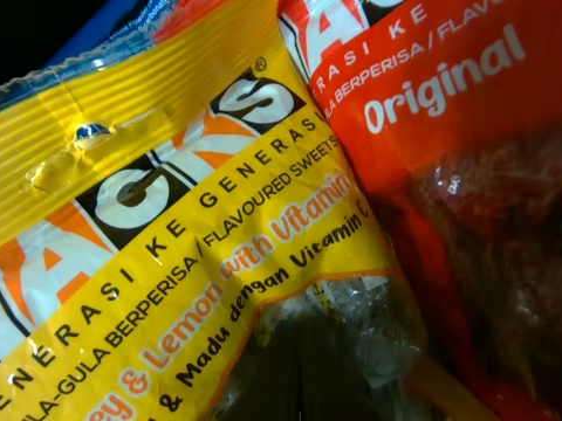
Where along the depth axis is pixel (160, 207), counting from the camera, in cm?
8.4 cm.
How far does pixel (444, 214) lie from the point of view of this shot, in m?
0.081 m.
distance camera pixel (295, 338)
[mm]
79 mm.
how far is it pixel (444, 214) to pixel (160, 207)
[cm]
6.2 cm.
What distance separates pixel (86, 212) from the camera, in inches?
3.4 in.
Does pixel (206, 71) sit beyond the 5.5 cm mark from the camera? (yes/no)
Yes.
